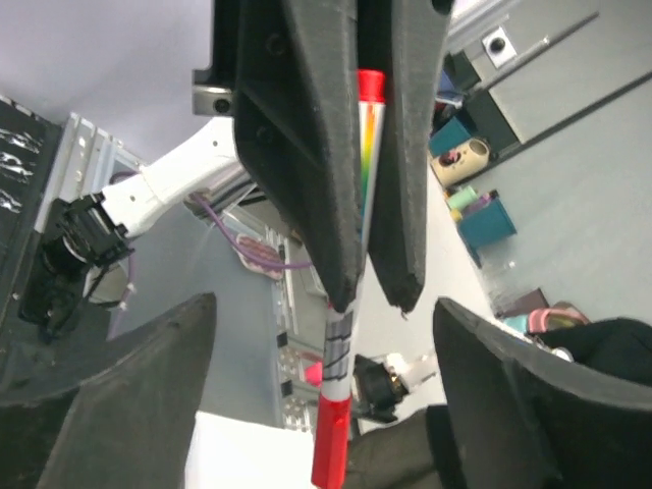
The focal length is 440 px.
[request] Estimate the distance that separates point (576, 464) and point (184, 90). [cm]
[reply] 80 centimeters.
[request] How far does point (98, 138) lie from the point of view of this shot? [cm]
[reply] 78 centimeters.
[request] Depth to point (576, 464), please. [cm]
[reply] 6 centimeters.
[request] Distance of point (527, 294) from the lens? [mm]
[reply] 2527 millimeters.
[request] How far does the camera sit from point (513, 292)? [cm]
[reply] 268 centimeters.
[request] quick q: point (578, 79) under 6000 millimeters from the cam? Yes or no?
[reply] Yes.
